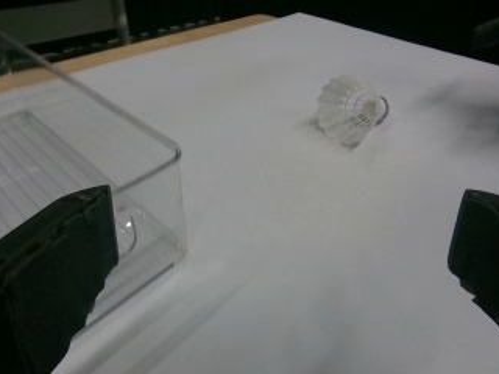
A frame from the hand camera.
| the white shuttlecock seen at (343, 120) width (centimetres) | 6.0 |
